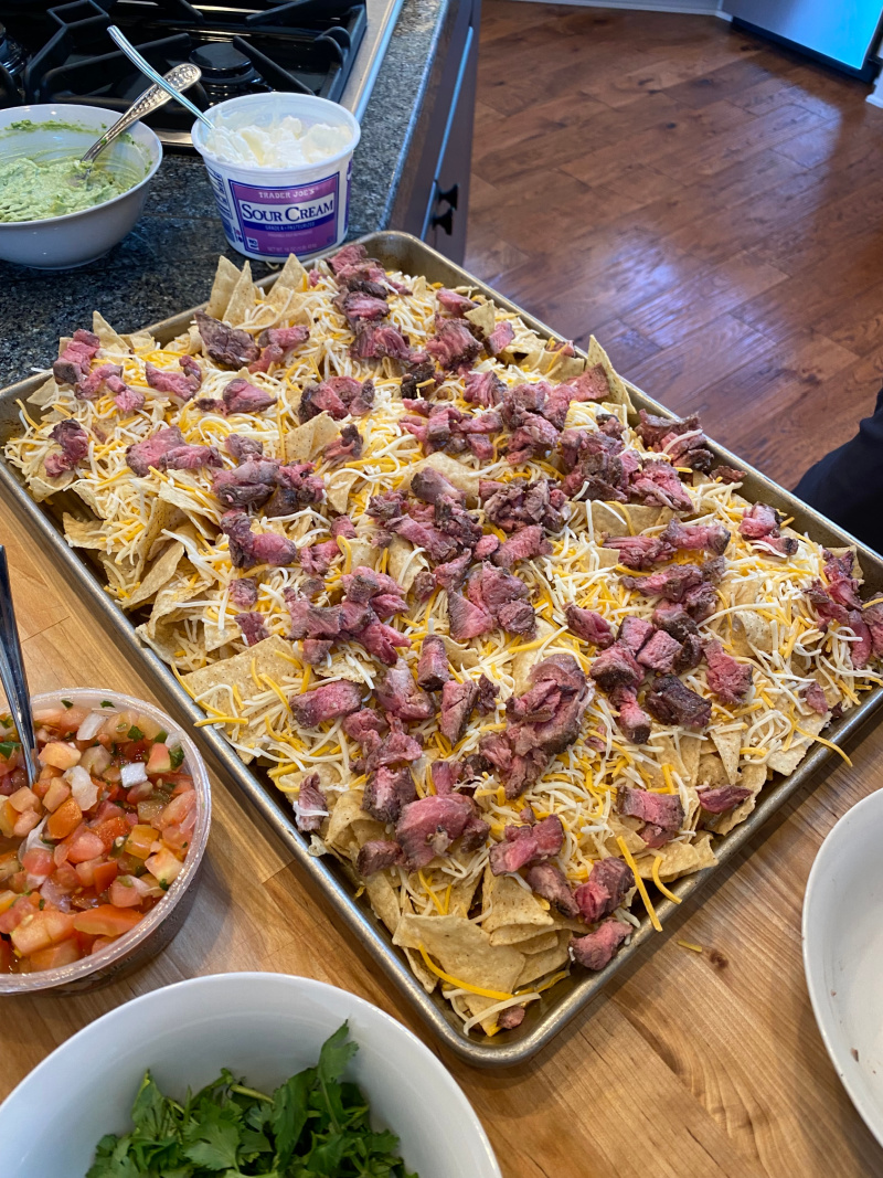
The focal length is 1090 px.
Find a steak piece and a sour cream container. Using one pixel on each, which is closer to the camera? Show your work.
Steak piece: pixel (433, 826), depth ≈ 55.3 cm
Sour cream container: pixel (278, 190), depth ≈ 76.9 cm
Compare the depths: 55.3 < 76.9
Closer: steak piece
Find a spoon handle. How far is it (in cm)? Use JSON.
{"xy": [145, 106], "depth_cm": 80.5}
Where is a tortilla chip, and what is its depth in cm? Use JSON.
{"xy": [461, 951], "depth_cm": 53.1}
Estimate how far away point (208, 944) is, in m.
0.556
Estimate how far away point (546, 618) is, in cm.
63.4
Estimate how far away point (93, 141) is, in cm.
82.9
